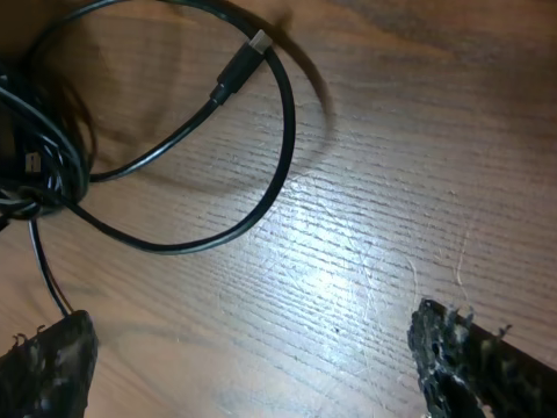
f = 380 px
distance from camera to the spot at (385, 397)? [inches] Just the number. 7.6
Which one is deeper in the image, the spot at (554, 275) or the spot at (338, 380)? spot at (338, 380)
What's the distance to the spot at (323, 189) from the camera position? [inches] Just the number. 6.5
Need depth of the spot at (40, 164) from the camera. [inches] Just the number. 8.2
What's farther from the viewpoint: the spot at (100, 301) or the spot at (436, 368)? spot at (100, 301)
